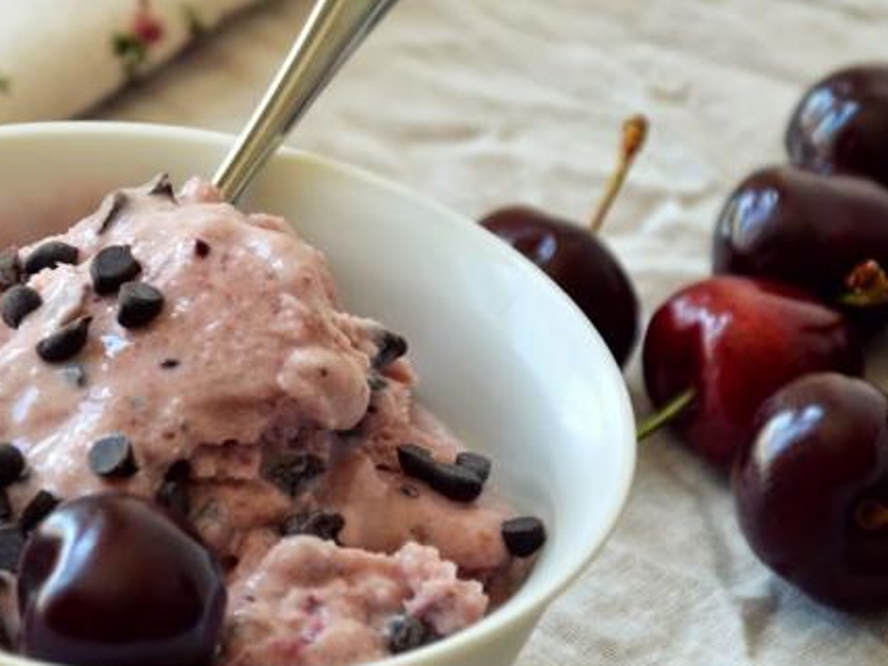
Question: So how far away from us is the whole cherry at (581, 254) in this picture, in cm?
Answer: 38.1 cm

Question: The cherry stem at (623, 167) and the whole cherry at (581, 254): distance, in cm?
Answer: 1.9 cm

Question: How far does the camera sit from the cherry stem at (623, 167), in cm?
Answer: 39.3 cm

